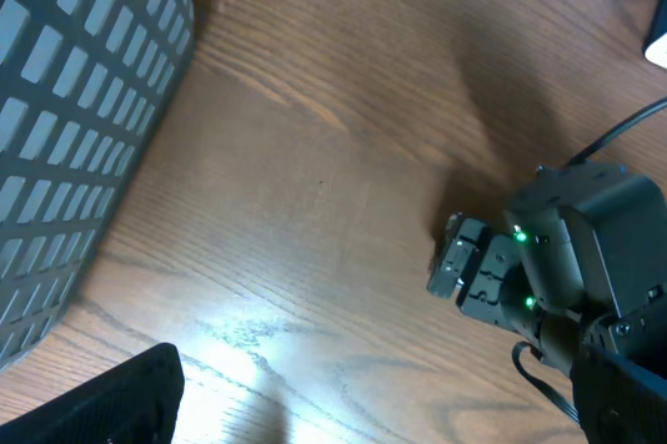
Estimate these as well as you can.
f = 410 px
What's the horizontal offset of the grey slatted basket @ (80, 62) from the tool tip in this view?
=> left by 15 cm
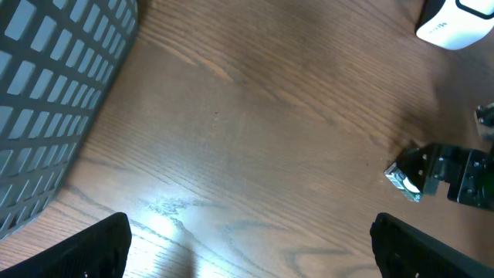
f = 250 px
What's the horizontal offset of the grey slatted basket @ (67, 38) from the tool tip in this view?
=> left by 15 cm
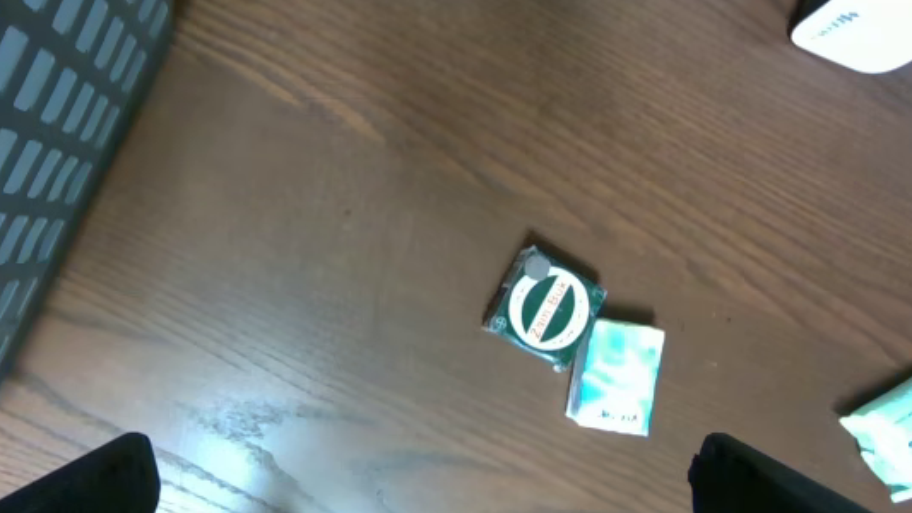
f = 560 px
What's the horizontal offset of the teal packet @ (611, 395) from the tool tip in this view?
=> right by 13 cm
